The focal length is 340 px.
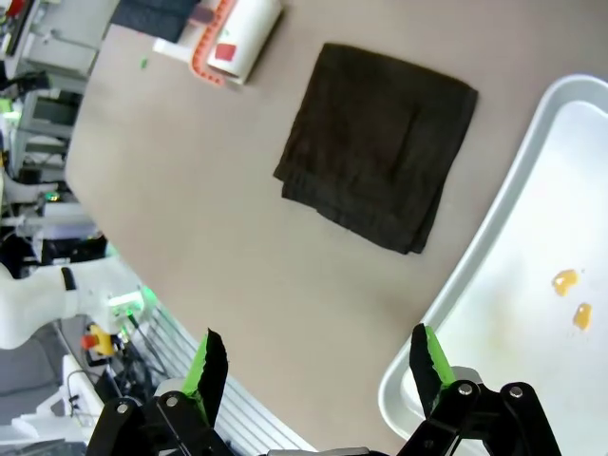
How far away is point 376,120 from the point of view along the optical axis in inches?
11.96

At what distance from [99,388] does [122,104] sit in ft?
2.47

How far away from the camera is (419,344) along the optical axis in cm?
12.1

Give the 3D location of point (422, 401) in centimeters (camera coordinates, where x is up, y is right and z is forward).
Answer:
(-5.8, 4.1, 10.7)

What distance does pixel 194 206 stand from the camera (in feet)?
1.42

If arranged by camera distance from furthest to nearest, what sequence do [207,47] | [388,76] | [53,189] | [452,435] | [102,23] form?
1. [102,23]
2. [53,189]
3. [207,47]
4. [388,76]
5. [452,435]

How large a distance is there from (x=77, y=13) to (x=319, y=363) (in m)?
3.80

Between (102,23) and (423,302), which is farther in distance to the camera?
(102,23)

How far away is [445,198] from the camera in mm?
282

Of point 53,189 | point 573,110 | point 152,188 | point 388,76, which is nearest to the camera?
point 573,110

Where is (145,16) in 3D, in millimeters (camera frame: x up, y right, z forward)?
(242, -176, 305)

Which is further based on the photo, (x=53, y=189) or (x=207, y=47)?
(x=53, y=189)

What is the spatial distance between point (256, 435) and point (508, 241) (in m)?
0.57

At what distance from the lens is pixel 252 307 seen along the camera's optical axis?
0.39 m

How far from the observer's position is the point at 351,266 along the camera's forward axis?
1.079 feet

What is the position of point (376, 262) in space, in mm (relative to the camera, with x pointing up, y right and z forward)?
(-26, 67, 316)

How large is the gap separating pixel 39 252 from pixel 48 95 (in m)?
1.04

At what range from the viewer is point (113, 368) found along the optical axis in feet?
2.56

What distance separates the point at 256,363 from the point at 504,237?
0.998 ft

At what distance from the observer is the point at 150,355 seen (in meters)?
0.70

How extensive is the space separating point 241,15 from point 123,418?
378 mm

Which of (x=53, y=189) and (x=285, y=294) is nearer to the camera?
(x=285, y=294)

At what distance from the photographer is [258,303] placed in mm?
388
